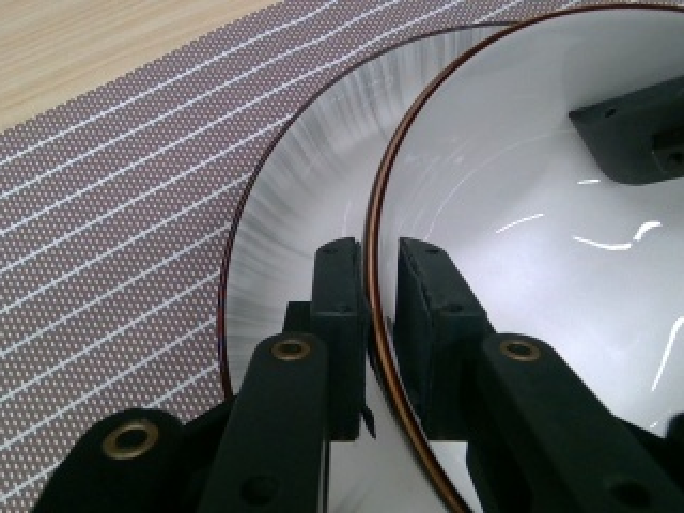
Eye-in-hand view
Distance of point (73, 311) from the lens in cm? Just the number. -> 14.7
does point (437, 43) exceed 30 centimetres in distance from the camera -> No.
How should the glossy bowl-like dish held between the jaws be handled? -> It should be gripped firmly but gently by its rim and lowered slowly to avoid chipping.
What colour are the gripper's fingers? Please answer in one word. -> Black
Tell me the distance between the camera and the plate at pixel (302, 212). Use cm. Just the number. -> 14.1
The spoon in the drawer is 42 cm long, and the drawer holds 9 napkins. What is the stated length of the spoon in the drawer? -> 42 cm
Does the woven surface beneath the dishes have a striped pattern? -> Yes, the woven surface has light stripes running across it.
